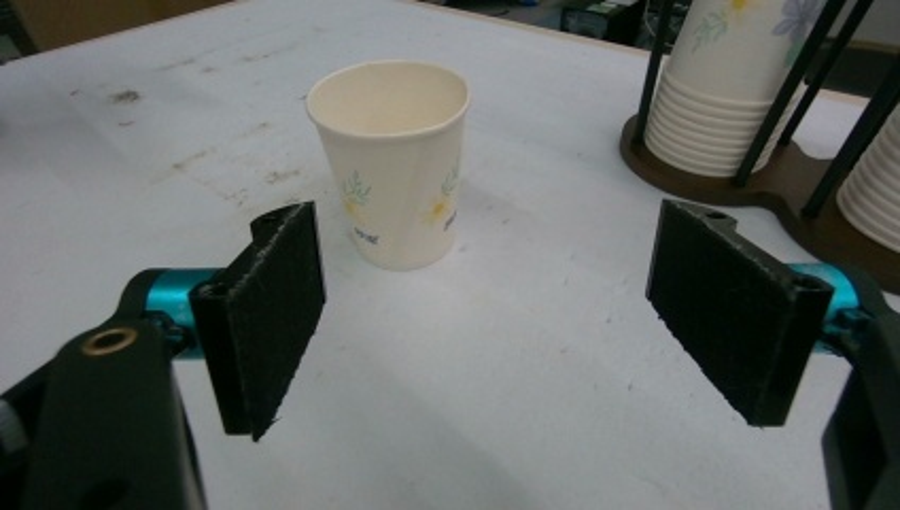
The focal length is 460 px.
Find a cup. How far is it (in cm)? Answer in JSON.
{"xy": [391, 160], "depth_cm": 17.8}
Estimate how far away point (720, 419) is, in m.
0.171
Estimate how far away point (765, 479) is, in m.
0.156
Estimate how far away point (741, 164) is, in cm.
25.1
